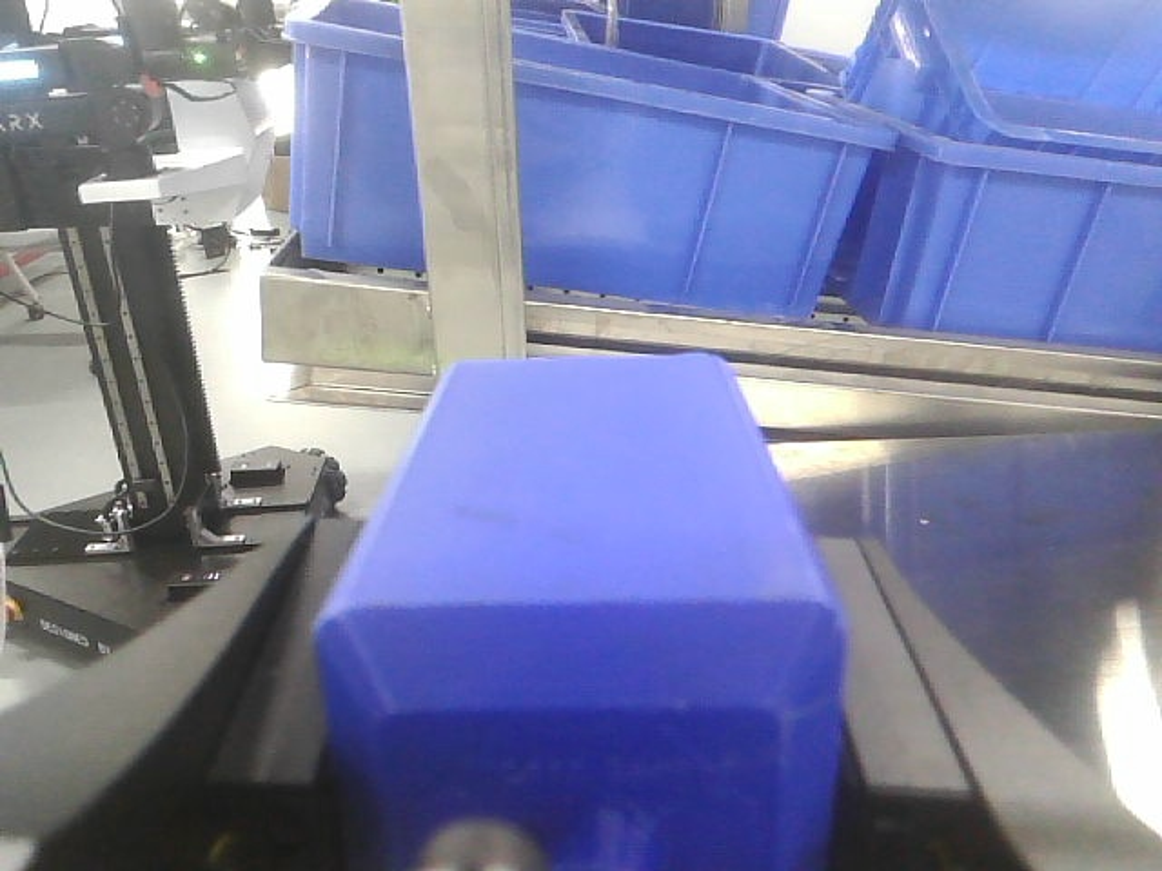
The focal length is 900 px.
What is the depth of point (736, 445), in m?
0.092
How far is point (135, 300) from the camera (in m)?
1.254
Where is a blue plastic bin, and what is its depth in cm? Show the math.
Position in the image: (994, 240)
Edge pixels: (1002, 336), (1024, 150)
Apparent size = sqrt((1024 - 1002)^2 + (336 - 150)^2) = 187 px
Physical size ≈ 14.8 cm
Distance = focal length * physical size / apparent size = 900 * 14.8 / 187 = 71.2 cm
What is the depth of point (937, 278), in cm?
70.2
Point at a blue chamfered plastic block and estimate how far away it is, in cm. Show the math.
Position in the image: (578, 630)
Edge pixels: (322, 613), (839, 613)
Apparent size = 839 - 322 = 517 px
Physical size ≈ 3.9 cm
Distance = focal length * physical size / apparent size = 900 * 3.9 / 517 = 6.8 cm
